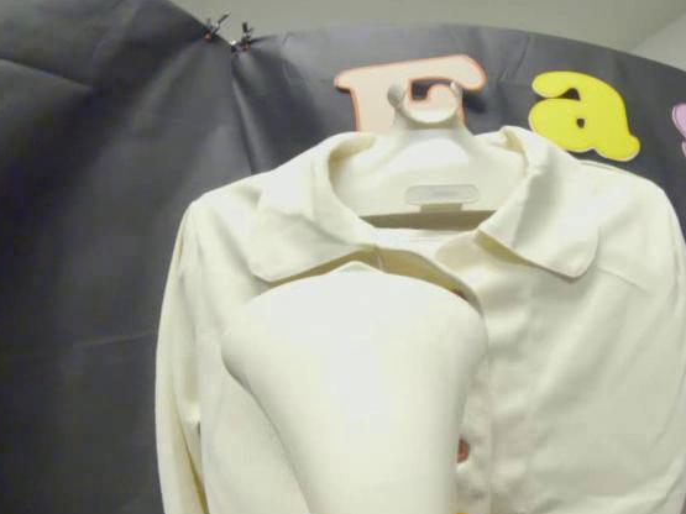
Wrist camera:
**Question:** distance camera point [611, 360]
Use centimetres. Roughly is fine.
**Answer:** about 20 centimetres

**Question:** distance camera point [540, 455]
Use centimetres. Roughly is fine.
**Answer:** about 19 centimetres

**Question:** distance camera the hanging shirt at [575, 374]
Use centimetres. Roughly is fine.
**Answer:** about 20 centimetres

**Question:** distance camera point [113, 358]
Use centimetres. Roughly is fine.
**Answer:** about 40 centimetres

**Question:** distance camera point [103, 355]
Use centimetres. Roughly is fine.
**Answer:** about 39 centimetres

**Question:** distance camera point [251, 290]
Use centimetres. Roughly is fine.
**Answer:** about 25 centimetres

